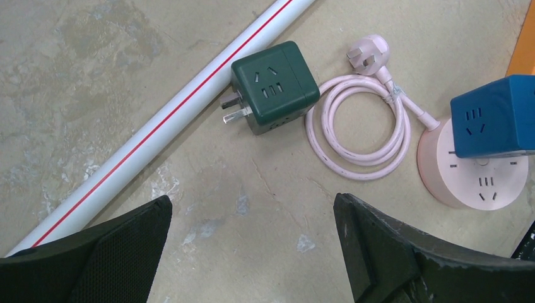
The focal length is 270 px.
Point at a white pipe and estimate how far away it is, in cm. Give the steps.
Pixel: (95, 192)
Opposite edges: (152, 118), (172, 139)
Size in the image = √((172 − 152)² + (139 − 118)²) = 29 px
Real size ≈ 2.4 cm
Depth = focal length × real size / size in the image = 270 × 2.4 / 29 = 22.3 cm
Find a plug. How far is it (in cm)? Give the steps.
Pixel: (368, 55)
Opposite edges: (361, 39), (378, 71)
Size in the image = √((378 − 361)² + (71 − 39)²) = 36 px
Real size ≈ 3.5 cm
Depth = focal length × real size / size in the image = 270 × 3.5 / 36 = 26.2 cm
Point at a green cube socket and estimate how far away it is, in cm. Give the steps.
Pixel: (276, 96)
Opposite edges: (234, 104), (308, 69)
Size in the image = √((308 − 234)² + (104 − 69)²) = 82 px
Real size ≈ 7.0 cm
Depth = focal length × real size / size in the image = 270 × 7.0 / 82 = 23.0 cm
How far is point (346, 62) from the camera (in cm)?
28.5
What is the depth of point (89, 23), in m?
0.255
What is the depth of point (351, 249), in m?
0.120
